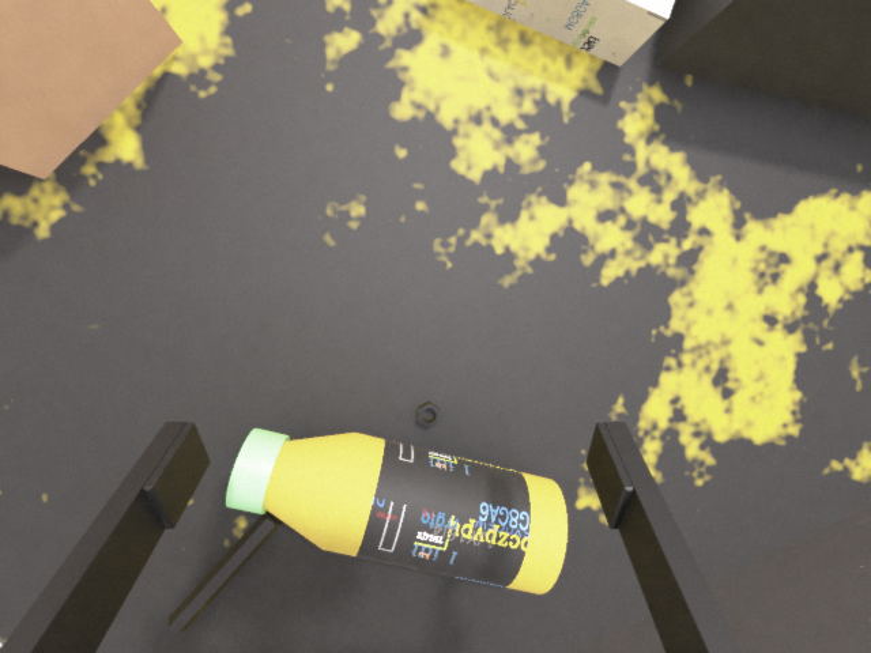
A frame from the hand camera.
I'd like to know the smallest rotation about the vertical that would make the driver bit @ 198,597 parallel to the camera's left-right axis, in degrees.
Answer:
48
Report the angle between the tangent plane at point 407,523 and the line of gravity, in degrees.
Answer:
82
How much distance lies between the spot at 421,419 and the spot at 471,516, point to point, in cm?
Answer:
4.8
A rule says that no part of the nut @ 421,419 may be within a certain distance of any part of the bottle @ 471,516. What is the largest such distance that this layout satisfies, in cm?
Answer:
1.0
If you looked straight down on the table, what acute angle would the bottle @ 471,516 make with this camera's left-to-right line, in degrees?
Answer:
16
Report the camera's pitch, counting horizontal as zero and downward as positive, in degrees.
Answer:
83
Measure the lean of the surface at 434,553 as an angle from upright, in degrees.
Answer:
74
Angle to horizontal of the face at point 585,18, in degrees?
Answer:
90
